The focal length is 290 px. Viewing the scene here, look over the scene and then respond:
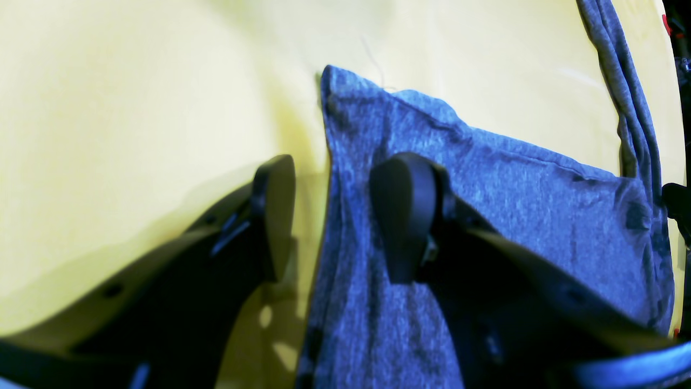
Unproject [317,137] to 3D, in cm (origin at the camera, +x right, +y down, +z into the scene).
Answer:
(-1.5, -2.7, 13.3)

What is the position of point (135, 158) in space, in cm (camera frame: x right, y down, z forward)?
(-7.2, -1.3, 9.8)

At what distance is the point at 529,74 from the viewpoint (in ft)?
0.772

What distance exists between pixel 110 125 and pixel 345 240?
92 mm

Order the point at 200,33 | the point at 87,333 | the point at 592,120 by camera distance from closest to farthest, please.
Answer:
1. the point at 87,333
2. the point at 200,33
3. the point at 592,120

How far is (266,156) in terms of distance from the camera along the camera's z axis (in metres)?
0.121

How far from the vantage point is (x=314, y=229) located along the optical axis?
12.5 cm

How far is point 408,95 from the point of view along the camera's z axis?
159 mm

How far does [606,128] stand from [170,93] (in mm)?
406

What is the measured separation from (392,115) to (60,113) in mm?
126

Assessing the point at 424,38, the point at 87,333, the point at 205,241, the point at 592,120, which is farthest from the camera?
the point at 592,120

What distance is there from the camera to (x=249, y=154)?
0.117 m

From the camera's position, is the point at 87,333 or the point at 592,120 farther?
the point at 592,120

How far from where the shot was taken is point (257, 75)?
119mm

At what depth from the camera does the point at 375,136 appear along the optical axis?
0.144 m

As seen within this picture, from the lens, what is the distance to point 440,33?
0.586ft

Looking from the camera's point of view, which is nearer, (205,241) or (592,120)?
(205,241)

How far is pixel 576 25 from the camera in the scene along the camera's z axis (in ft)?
0.942

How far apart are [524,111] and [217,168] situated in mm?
229

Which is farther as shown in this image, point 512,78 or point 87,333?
point 512,78

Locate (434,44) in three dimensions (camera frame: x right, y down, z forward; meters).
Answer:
(0.050, -0.092, 0.176)

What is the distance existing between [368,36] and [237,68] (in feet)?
0.232

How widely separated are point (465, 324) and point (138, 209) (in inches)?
4.27
